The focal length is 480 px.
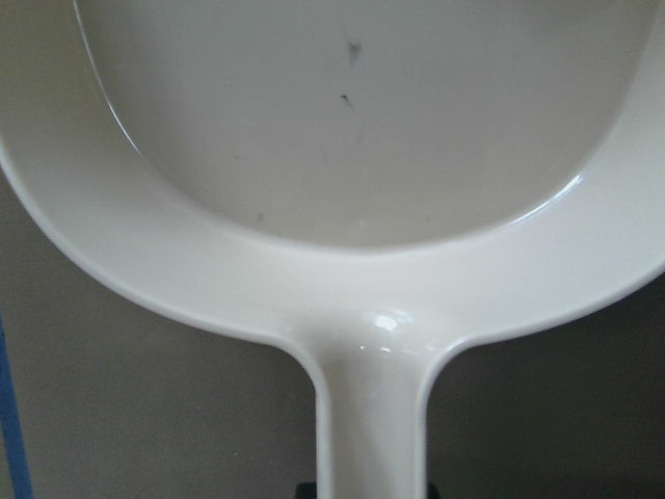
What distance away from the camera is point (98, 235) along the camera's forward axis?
0.142 metres

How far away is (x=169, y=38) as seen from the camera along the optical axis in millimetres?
166

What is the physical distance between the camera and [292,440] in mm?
214

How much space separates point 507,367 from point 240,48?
16.0 cm

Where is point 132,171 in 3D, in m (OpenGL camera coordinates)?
(-0.069, 0.028, -0.167)

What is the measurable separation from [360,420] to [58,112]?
0.131m

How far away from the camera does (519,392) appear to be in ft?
0.655

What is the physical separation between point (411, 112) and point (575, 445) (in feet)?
0.502

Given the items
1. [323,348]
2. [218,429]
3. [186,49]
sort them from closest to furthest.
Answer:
[323,348] < [186,49] < [218,429]

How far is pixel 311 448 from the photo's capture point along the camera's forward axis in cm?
21.4

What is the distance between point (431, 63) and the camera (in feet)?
0.553

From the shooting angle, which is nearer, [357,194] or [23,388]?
[357,194]

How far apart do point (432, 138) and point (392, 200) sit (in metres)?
0.026

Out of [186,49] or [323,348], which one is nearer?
[323,348]

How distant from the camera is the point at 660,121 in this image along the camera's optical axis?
0.535 feet

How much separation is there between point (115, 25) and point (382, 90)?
3.74 inches

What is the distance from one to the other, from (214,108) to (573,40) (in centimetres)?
12.7

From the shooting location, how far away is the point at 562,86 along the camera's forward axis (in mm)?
170

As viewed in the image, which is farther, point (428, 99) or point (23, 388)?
point (23, 388)

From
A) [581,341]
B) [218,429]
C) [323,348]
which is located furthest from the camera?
[218,429]

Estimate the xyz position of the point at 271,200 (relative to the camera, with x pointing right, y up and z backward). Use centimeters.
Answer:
(-2.3, 1.9, -17.9)

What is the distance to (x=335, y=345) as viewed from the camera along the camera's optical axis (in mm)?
138

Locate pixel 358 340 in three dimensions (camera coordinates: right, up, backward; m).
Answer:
(0.008, -0.026, -0.141)
